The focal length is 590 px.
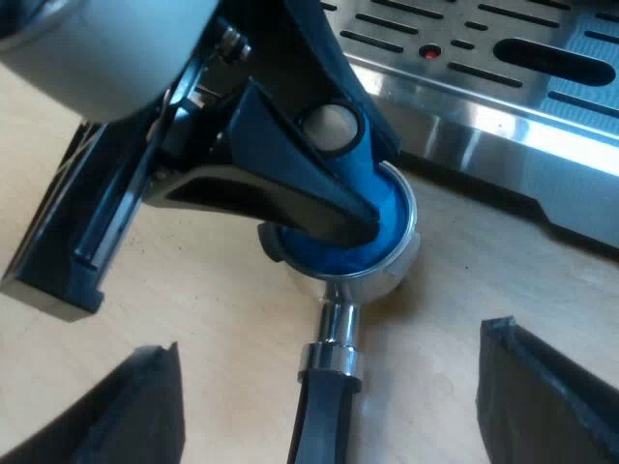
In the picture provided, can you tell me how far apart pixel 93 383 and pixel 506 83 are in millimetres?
237

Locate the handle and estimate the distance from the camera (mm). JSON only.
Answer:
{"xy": [325, 420], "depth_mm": 222}

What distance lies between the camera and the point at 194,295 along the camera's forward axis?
0.973 ft

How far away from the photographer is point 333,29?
0.311 m

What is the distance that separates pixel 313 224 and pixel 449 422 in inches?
4.35

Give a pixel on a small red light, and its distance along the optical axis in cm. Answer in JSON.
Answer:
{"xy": [428, 53], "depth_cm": 29.5}

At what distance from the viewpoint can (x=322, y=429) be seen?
8.68 inches

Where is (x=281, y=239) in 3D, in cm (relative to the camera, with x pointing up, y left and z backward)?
(0.1, 1.4, -23.3)

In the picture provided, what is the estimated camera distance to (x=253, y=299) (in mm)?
291

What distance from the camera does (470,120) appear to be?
0.883ft

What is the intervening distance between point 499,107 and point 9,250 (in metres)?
0.265

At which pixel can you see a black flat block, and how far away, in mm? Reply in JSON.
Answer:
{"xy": [67, 237], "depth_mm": 135}

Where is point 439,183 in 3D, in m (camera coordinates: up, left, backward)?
(0.032, -0.065, -0.318)

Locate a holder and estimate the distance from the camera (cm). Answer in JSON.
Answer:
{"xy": [387, 278], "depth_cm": 23.4}

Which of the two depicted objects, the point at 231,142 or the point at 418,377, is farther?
the point at 418,377

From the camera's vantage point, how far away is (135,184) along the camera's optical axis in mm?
148

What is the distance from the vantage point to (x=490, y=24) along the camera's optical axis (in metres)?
0.297

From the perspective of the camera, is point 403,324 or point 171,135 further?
point 403,324

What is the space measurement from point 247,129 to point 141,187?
30 mm

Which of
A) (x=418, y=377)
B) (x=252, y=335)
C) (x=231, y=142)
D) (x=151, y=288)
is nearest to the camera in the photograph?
(x=231, y=142)

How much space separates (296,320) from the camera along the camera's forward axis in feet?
0.924
